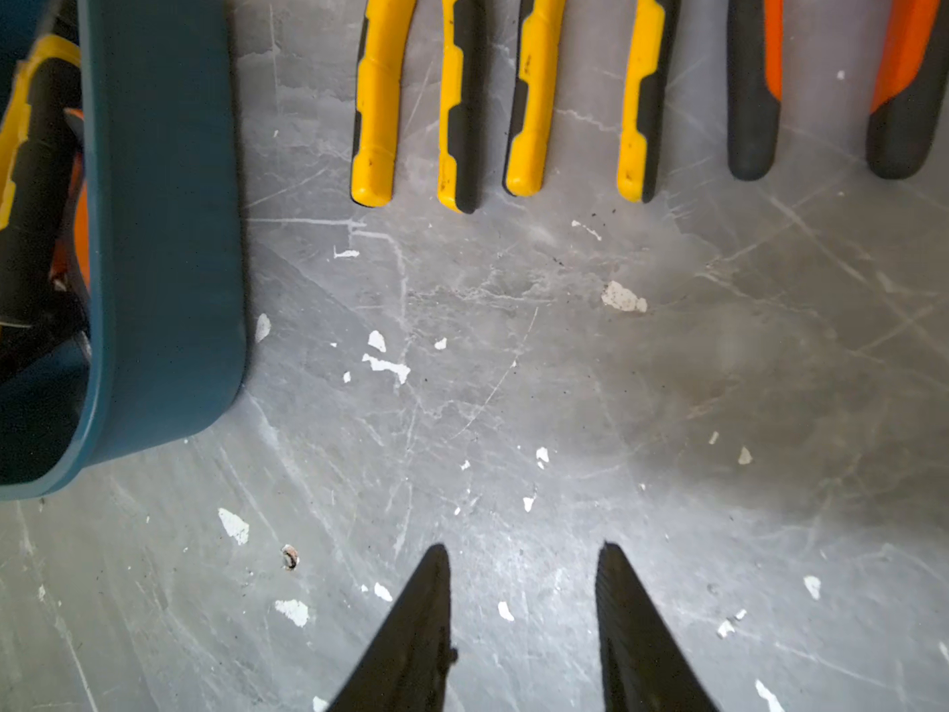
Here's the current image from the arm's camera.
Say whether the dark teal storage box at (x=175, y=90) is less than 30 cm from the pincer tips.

Yes.

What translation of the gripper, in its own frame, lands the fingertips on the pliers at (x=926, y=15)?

Right: 10.0 cm, up: 9.9 cm, forward: 6.8 cm.

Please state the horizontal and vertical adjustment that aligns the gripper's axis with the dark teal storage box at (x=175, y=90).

Left: 13.8 cm, up: 8.1 cm.

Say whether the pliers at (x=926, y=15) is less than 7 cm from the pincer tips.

No.

